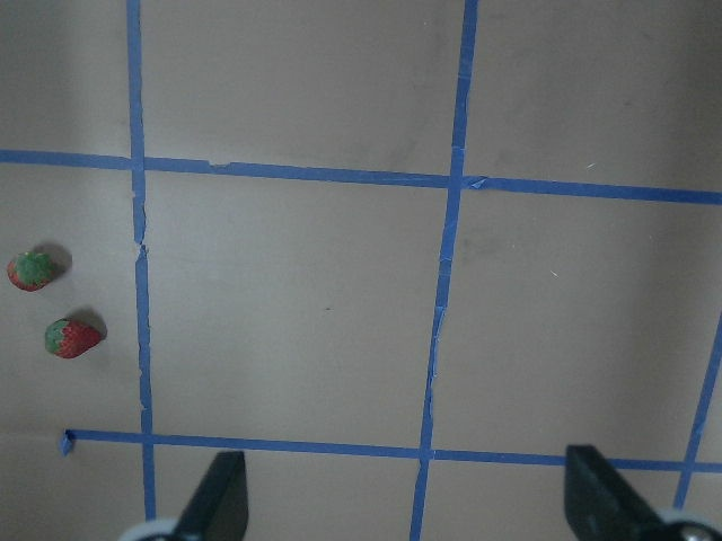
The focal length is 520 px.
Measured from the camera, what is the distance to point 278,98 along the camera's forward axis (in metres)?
0.386

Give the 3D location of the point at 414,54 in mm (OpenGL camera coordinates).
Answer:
(37, 158, -379)

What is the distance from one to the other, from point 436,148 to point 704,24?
8.25 inches

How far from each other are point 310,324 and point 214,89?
194mm

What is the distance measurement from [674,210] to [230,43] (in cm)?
35.8

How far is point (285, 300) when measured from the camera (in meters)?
0.424

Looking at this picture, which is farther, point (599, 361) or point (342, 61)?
point (599, 361)

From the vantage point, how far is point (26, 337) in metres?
0.432

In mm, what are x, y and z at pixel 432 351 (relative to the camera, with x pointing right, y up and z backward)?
(58, -66, -436)

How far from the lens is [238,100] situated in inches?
15.21

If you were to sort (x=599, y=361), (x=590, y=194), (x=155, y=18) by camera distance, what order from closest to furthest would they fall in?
1. (x=155, y=18)
2. (x=590, y=194)
3. (x=599, y=361)

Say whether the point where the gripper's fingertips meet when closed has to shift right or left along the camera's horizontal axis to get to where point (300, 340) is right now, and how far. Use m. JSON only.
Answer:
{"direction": "left", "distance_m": 0.064}

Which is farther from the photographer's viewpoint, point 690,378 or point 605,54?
point 690,378

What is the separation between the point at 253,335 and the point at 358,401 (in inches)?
4.15

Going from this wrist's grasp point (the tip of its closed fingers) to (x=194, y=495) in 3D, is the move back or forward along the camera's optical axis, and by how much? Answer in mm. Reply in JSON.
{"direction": "back", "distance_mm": 38}

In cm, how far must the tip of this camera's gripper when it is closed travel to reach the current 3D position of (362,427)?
30.3

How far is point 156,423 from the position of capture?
0.452 meters

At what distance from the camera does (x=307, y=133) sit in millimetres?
392

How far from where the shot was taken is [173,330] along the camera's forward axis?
16.96 inches

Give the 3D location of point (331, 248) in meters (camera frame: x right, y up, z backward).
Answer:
(-0.025, 0.019, -0.414)

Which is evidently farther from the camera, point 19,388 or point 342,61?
point 19,388

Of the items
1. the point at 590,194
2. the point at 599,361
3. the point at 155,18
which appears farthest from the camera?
the point at 599,361

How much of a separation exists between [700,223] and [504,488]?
0.906 ft

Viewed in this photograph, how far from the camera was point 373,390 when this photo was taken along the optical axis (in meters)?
0.445

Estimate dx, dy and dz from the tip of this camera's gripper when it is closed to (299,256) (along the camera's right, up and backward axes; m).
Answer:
(-0.062, 0.070, -0.255)

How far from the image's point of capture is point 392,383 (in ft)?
1.453

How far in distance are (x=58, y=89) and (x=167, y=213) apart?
0.117 m
